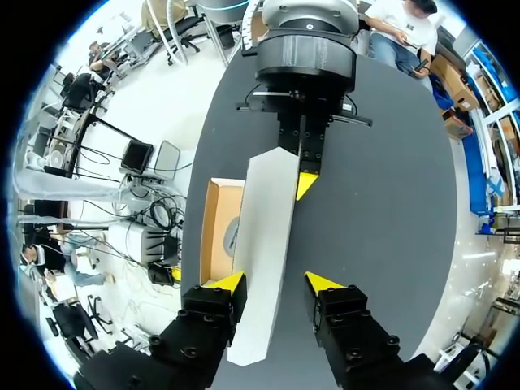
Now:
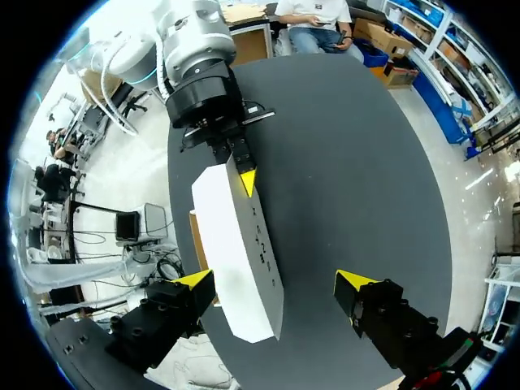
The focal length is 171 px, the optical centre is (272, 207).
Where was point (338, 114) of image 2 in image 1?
[402, 145]
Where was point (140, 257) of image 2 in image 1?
[138, 190]
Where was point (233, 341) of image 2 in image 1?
hidden
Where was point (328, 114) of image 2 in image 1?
[393, 141]
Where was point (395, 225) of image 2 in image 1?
[402, 276]
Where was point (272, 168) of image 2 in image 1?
[321, 169]
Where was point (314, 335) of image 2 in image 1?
[285, 344]
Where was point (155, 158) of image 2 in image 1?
[191, 99]
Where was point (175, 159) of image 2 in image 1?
[218, 111]
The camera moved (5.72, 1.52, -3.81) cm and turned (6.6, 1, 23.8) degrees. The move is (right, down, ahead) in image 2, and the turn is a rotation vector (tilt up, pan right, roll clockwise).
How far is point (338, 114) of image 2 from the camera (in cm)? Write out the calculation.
Match in image 1: (402, 145)
Lens distortion: too large to triangulate
Depth ≈ 36.6 cm
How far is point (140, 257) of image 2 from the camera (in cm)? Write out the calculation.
Match in image 1: (138, 190)
Lens distortion: too large to triangulate
Depth ≈ 89.3 cm
